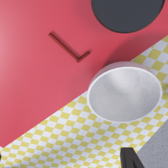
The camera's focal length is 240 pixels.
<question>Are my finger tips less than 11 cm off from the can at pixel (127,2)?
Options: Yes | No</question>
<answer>No</answer>
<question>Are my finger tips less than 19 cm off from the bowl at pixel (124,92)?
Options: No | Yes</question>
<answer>No</answer>
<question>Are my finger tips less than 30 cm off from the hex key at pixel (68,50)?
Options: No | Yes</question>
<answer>Yes</answer>
